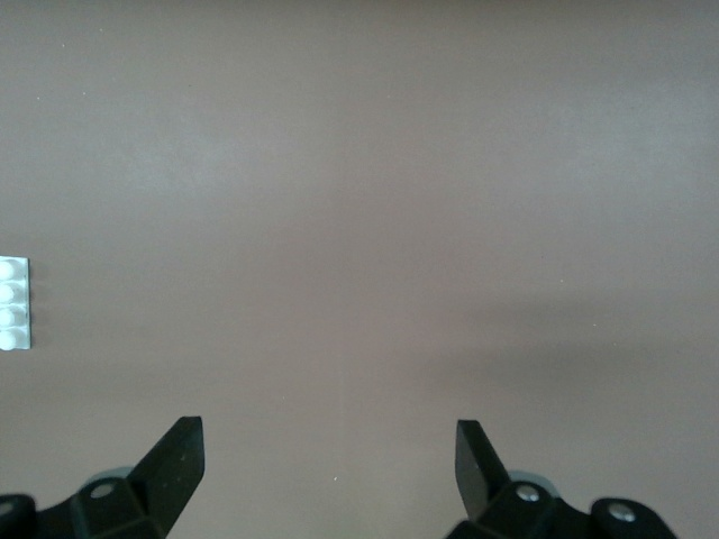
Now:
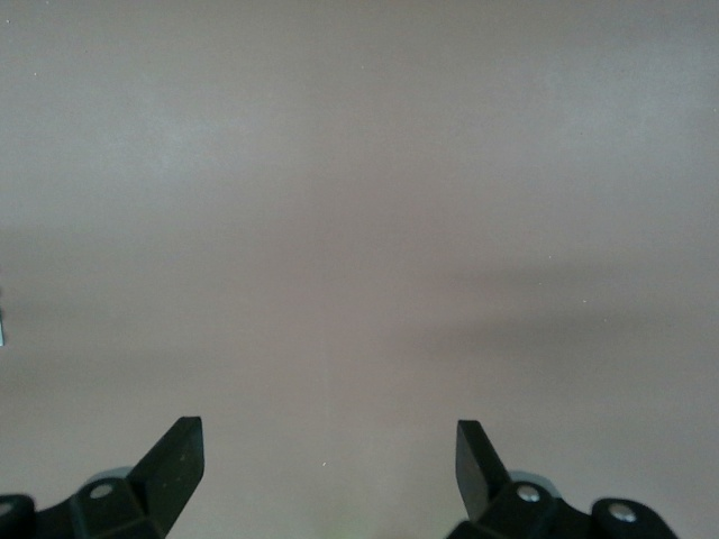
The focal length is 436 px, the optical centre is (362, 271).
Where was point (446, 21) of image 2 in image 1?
[468, 57]
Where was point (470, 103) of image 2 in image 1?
[488, 133]
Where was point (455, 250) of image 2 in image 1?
[471, 271]
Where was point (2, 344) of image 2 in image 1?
[29, 347]
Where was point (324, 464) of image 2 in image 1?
[335, 479]
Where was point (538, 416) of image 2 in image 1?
[549, 437]
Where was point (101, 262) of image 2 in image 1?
[130, 270]
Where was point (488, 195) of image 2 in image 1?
[503, 220]
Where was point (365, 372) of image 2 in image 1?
[380, 387]
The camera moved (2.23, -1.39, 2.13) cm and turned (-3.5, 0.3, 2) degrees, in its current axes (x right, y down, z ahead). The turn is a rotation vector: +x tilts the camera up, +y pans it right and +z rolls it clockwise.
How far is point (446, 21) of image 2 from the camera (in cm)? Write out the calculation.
In image 1: (468, 57)
Lens distortion: small
With the camera's turn undone = (468, 57) rotated by (3.5, -0.3, -2) degrees = (461, 19)
Shift in x = 461 - 446 = 15 px
Pixels from centre = 461 - 362 = 99 px
Depth = (focal length * move right - pixels from centre * move ahead) / shift = (436 * 2.23 - 99 * 2.13) / 15 = (972.28 - 210.87) / 15 = 761.41 / 15 = 50.8 cm
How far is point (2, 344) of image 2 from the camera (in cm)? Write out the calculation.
In image 1: (29, 347)
Lens distortion: small
With the camera's turn undone = (29, 347) rotated by (3.5, -0.3, -2) degrees = (31, 332)
Shift in x = 31 - 2 = 29 px
Pixels from centre = 31 - 362 = -331 px
Depth = (focal length * move right - pixels from centre * move ahead) / shift = (436 * 2.23 - (-331) * 2.13) / 29 = (972.28 - (-705.03)) / 29 = 1677.31 / 29 = 57.8 cm
